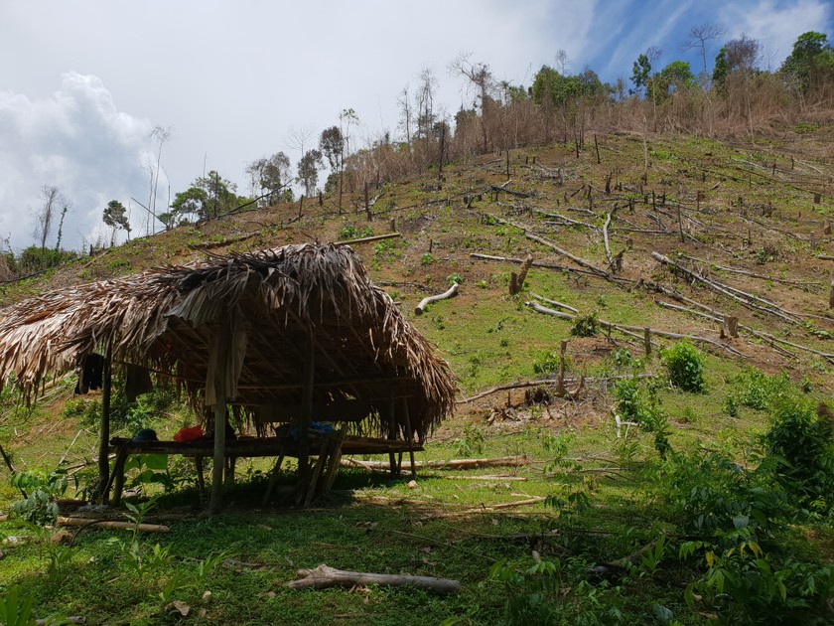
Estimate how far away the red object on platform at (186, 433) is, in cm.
692.6
